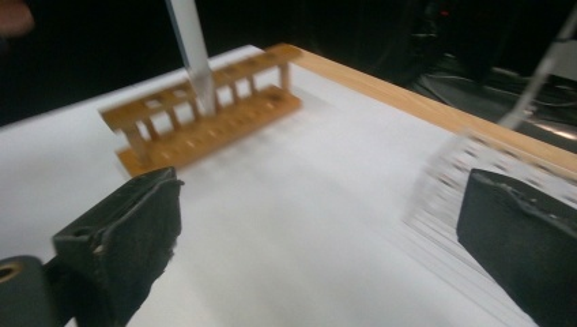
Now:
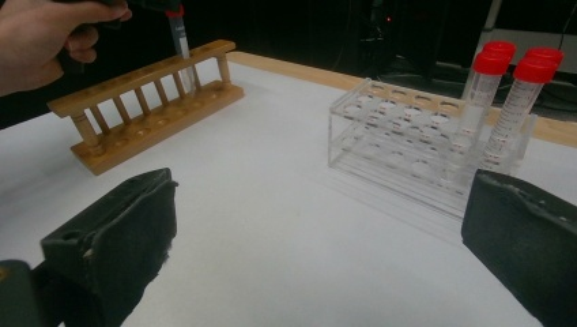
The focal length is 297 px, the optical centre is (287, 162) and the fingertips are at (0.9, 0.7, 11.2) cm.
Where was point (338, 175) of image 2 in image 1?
[414, 235]
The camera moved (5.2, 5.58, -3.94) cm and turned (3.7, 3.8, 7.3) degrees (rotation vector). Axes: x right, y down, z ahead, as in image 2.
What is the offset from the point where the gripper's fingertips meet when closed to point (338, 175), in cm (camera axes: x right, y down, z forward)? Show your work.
Match in image 1: (414, 235)
Lens distortion: small
Without the rotation = (414, 235) rotated by (-3.7, -3.8, -7.3) degrees = (402, 238)
Disparity in x = 402 - 338 = 64 px
Pixels from centre = 402 - 287 = 115 px
Depth = (focal length * move right - pixels from centre * move ahead) / disparity = (297 * 5.2 - 115 * (-3.94)) / 64 = (1544.4 - (-453.1)) / 64 = 1997.5 / 64 = 31.2 cm
Right of the camera = (x - centre x) * depth / focal length = (338 - 287) * 31.2 / 297 = 5.4 cm
Down from the camera = (y - centre y) * depth / focal length = (175 - 162) * 31.2 / 297 = 1.4 cm
From the fingertips = (right, down, depth) - fingertips = (5.4, 1.4, 31.2) - (0.9, 0.7, 11.2) = (4.5, 0.7, 20.0) cm
Between the fingers? no
